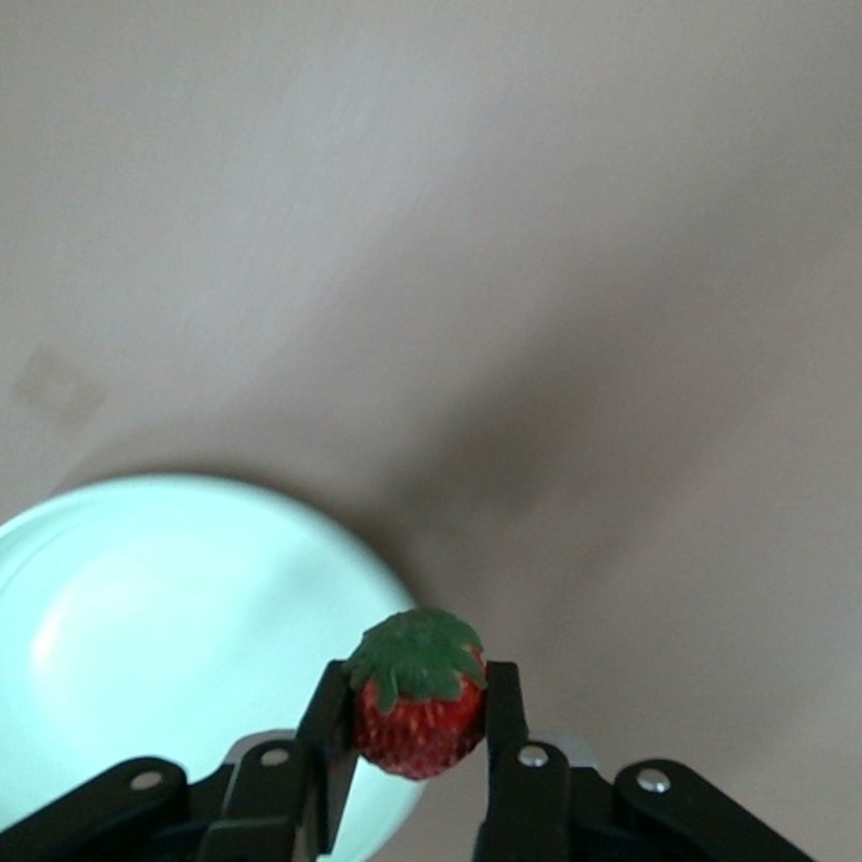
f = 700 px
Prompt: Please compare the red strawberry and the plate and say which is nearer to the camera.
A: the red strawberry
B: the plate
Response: A

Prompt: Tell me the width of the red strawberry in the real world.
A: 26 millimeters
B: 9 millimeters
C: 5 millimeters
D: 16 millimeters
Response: A

